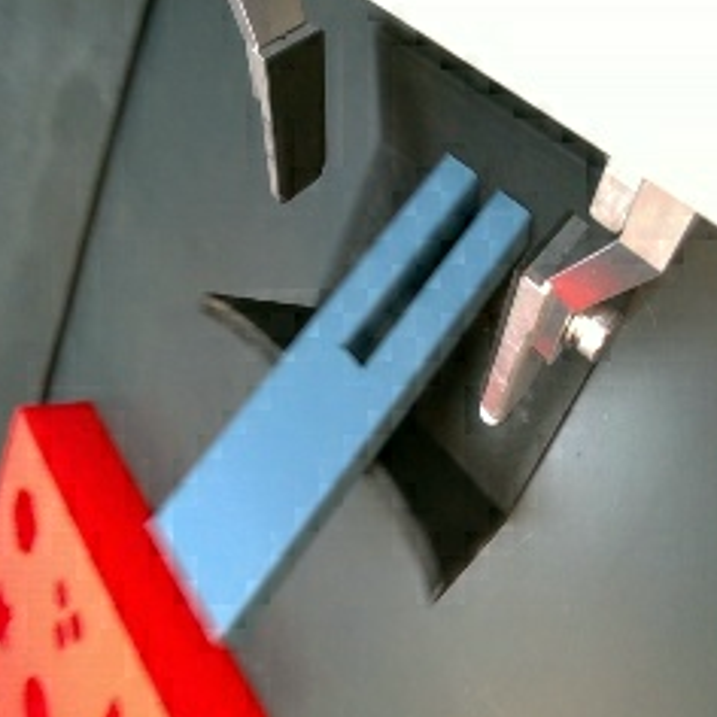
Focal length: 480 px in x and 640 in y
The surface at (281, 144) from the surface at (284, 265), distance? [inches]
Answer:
4.9 inches
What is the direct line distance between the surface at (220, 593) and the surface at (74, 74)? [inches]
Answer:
12.2 inches
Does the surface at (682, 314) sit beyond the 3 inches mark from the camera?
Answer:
Yes
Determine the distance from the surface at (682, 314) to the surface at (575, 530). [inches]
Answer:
2.8 inches
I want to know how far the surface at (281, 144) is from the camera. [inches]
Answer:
5.5 inches
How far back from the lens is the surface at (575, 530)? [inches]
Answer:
7.3 inches
